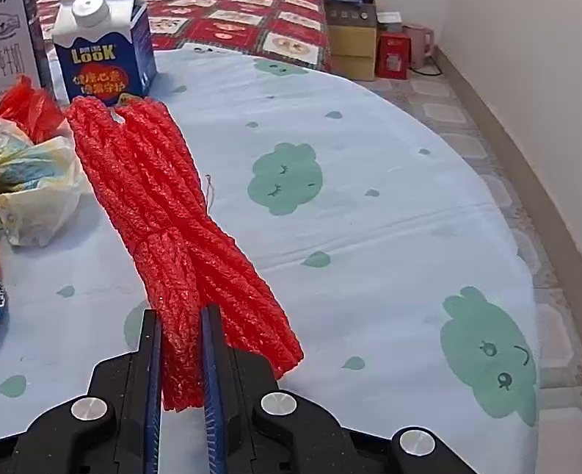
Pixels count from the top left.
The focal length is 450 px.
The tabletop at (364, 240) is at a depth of 227 millimetres.
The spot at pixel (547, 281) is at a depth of 1137 millimetres.
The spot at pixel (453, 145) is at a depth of 1687 millimetres.
